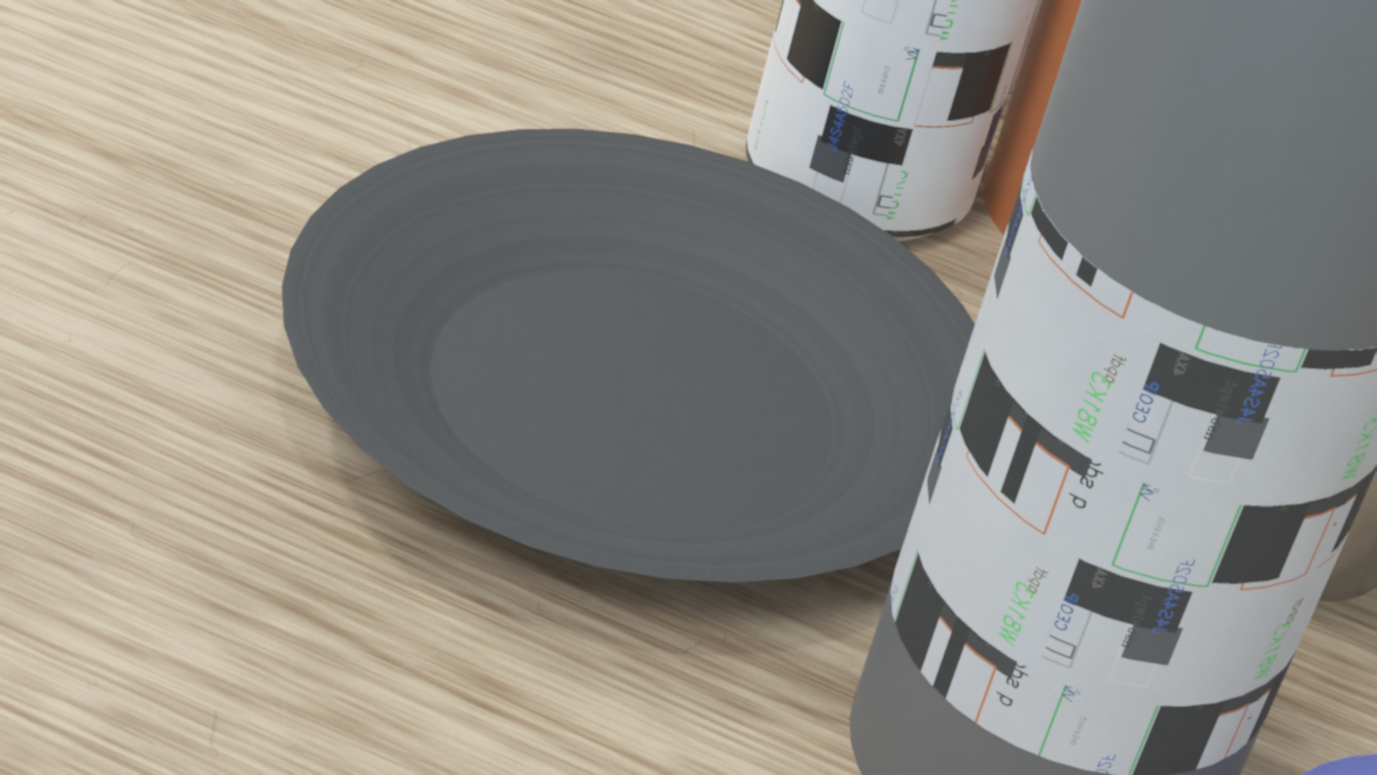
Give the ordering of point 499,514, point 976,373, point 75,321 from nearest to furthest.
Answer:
point 976,373 < point 499,514 < point 75,321

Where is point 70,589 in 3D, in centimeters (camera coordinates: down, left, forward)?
(4.5, 13.9, 66.6)

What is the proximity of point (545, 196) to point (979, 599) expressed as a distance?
0.754ft

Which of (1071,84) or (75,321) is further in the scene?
(75,321)

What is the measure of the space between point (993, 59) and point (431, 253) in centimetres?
16.4

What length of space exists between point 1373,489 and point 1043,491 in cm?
16.1

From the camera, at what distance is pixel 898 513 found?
2.357 feet

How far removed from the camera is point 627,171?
31.99 inches

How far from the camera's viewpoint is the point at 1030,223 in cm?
58.6

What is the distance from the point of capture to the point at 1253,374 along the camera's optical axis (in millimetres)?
563

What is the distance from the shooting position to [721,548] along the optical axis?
70.7 cm

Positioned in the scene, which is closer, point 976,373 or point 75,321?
point 976,373

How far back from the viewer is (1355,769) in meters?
0.67

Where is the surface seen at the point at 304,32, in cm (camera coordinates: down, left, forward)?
(-10.4, 11.3, 87.0)

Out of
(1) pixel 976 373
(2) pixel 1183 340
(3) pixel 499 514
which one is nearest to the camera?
(2) pixel 1183 340

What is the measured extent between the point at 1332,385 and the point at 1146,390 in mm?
35

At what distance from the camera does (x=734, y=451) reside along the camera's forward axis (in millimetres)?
748

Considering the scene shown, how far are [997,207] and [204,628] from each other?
299mm

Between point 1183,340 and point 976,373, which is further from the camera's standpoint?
point 976,373

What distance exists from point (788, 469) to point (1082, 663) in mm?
151

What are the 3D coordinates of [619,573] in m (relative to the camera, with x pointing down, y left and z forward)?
(0.045, 0.017, 0.708)

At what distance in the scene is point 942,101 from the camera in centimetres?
81.0

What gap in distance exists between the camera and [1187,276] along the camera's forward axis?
0.56m
